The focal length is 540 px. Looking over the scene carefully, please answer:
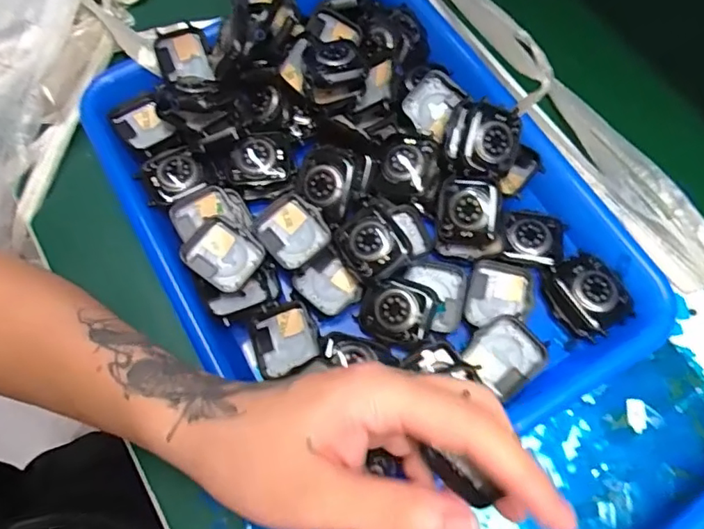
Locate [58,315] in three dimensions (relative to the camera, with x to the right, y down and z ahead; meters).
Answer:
(-0.146, 0.025, 0.270)

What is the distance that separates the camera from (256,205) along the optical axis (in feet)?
1.159

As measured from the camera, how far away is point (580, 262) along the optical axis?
32.3 centimetres

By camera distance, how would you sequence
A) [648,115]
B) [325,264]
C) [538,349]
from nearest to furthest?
[538,349] → [325,264] → [648,115]

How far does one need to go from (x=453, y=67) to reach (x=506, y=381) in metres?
0.217

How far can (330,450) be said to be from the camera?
7.76 inches

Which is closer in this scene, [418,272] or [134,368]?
[134,368]

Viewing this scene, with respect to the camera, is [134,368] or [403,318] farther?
[403,318]

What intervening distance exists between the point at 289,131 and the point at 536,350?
20.4 centimetres

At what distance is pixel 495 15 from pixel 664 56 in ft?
2.494

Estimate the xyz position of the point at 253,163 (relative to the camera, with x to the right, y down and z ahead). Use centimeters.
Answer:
(-6.3, -6.4, 34.5)

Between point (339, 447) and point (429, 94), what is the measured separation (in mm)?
246

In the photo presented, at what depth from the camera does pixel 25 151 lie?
366mm

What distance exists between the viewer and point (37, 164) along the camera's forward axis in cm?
36.7

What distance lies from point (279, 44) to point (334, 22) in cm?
4.2

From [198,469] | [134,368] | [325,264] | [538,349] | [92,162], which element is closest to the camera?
[198,469]

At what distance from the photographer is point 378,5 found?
1.221ft

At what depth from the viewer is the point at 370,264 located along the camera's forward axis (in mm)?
315

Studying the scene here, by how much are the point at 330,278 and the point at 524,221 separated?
0.417 feet

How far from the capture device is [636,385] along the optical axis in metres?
0.315

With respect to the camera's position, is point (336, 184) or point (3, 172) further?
point (3, 172)

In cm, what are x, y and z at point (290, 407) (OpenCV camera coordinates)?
(-2.3, 5.4, 20.3)

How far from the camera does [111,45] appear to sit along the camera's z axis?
1.275ft
